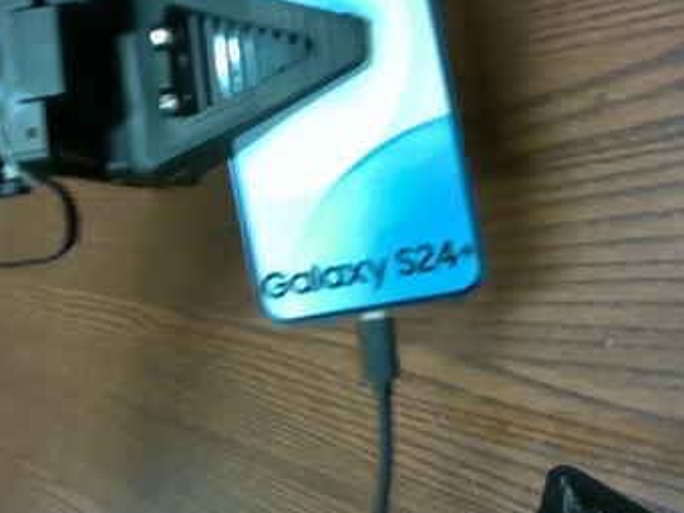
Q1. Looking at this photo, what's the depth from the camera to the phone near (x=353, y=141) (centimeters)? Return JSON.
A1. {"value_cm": 21}

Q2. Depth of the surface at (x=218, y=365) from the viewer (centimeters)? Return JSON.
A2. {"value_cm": 39}

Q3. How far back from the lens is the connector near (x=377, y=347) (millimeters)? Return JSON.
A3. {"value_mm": 218}

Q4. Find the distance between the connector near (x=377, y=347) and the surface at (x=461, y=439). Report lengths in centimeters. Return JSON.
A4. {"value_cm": 9}

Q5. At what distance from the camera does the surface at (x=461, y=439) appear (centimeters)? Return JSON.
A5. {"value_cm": 28}

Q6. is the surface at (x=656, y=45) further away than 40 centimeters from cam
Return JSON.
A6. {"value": false}

